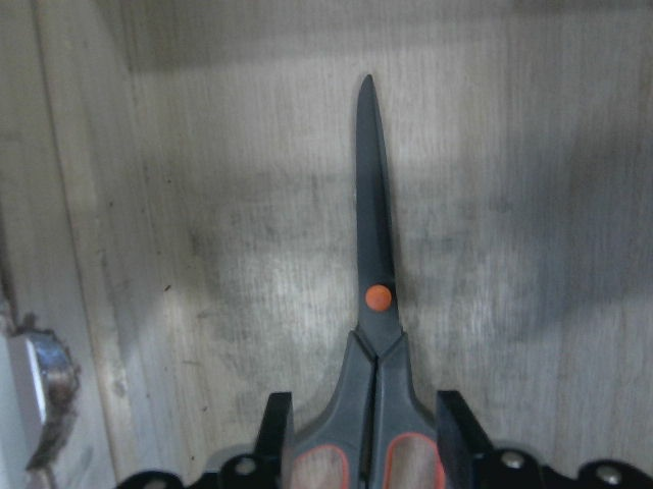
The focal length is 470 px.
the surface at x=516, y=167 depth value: 17.2 cm.
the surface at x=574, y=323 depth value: 18.2 cm.
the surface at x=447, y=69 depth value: 16.8 cm.
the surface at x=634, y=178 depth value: 17.0 cm.
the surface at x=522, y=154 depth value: 17.1 cm.
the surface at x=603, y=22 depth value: 16.1 cm.
